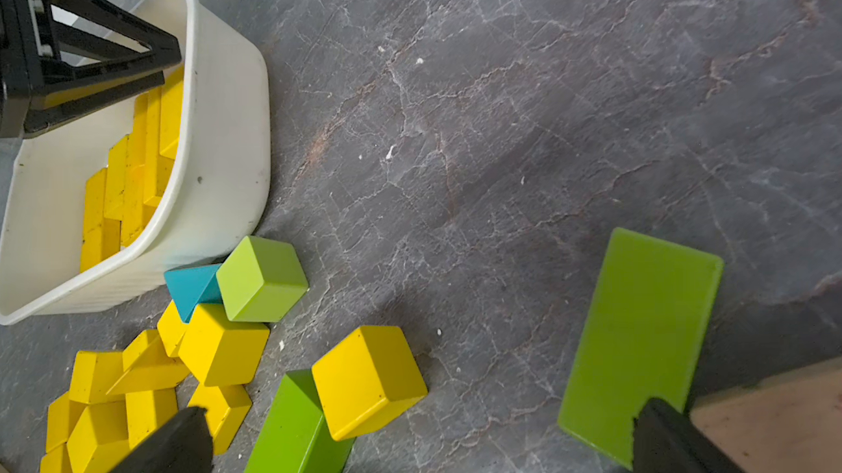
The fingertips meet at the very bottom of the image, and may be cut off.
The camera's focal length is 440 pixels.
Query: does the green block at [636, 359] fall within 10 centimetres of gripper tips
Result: yes
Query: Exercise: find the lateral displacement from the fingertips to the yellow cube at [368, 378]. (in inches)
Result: About 0.8 inches to the left.
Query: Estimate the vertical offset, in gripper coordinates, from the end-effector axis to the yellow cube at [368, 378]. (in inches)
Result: The TCP, moving up or down in the gripper's own frame to center on the yellow cube at [368, 378], needs to go 1.8 inches down.
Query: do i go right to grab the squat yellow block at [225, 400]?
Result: no
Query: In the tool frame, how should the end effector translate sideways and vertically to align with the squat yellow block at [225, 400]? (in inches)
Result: Shift 4.0 inches to the left and 4.1 inches down.
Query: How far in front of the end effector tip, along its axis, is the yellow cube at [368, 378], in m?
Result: Something like 0.056 metres.
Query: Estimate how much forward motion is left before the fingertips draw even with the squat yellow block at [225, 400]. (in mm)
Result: About 95 millimetres along the axis.
